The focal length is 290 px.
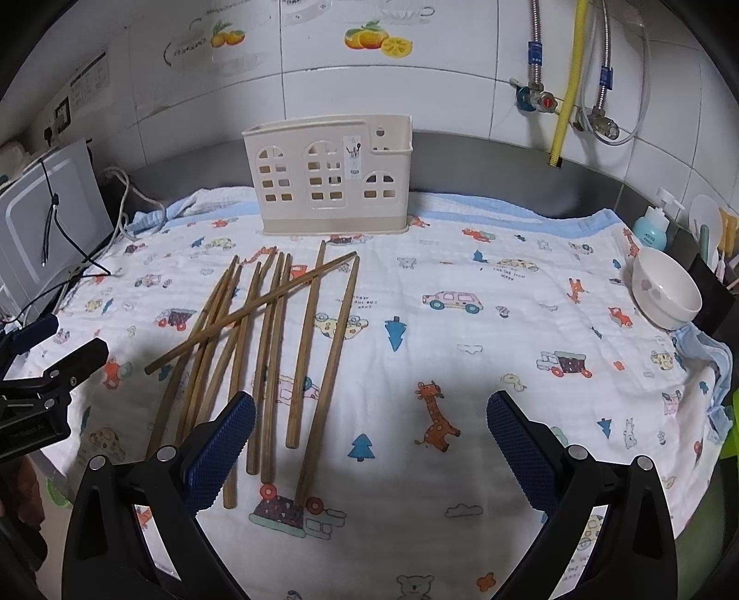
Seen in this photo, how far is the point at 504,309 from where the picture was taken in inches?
9.79

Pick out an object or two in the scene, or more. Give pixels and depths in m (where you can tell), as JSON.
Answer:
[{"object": "white bowl", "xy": [665, 289]}, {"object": "chopsticks", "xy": [273, 342], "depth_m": 0.220}]

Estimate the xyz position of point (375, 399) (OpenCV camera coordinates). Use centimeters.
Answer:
(0.5, 5.8, 18.9)

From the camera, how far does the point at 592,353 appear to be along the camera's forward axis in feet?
0.675

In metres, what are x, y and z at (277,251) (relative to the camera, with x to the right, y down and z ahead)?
(-0.108, -0.074, 0.319)

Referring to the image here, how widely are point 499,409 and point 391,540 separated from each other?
0.330ft

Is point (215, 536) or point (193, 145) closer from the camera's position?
point (215, 536)

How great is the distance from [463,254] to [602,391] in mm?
212

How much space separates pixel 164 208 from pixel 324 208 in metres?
0.358

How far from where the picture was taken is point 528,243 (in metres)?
0.338

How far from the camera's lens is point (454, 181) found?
1.338ft

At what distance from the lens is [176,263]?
31.4cm

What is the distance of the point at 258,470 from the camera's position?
0.150m

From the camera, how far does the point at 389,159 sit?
276mm

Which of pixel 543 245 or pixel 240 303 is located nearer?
pixel 240 303

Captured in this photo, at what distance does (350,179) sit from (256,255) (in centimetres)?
14.1

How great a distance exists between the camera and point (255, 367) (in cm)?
20.7
